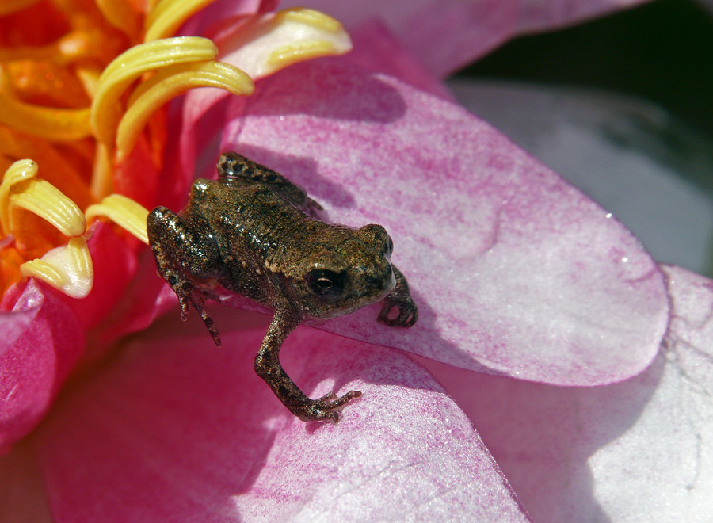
Prompt: At what distance from the camera does the yellow stamen near (172, 89) appear?
A) 81 mm B) 126 mm
Response: A)

Prompt: At what distance from the camera does the frog near (275, 265) appear?
A) 41 mm B) 73 mm C) 23 mm
Response: B)

Prompt: At what distance from the camera does pixel (273, 157) appear?
A) 16 mm B) 27 mm C) 82 mm D) 47 mm
Response: C)

